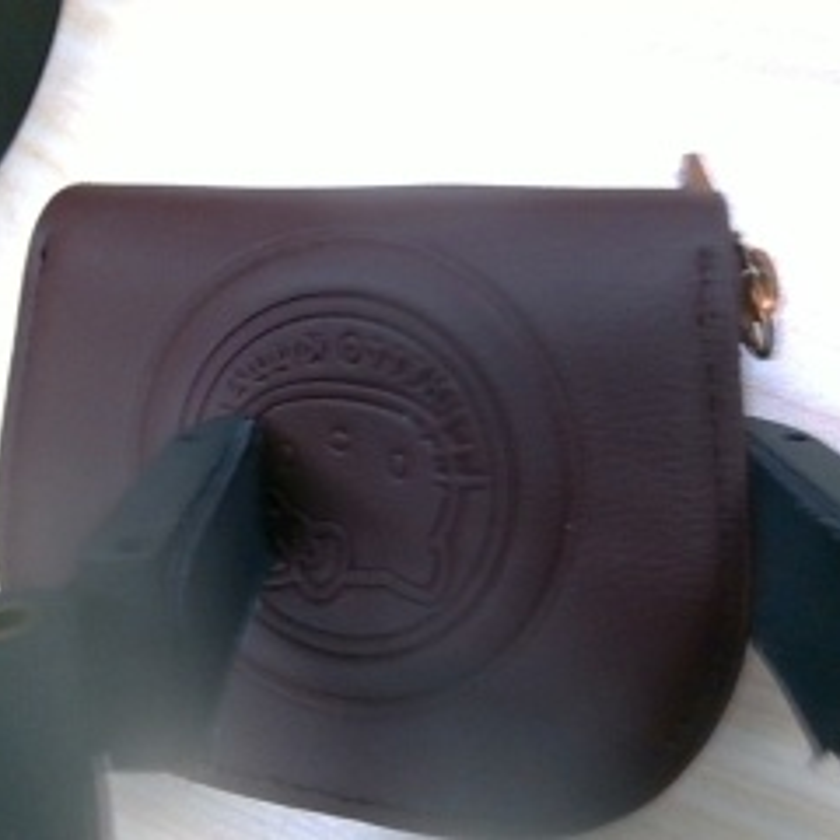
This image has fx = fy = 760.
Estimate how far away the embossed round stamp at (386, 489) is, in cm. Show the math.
Actual size ≈ 6.1 cm
Edges: (274, 249), (473, 674)
Size in pixels = √((473 − 274)² + (674 − 249)²) = 469 px
Depth = focal length × actual size ÷ size in pixels = 760 × 6.1 ÷ 469 = 9.9 cm
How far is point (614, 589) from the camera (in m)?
0.094
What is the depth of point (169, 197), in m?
0.110
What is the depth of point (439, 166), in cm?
12.2
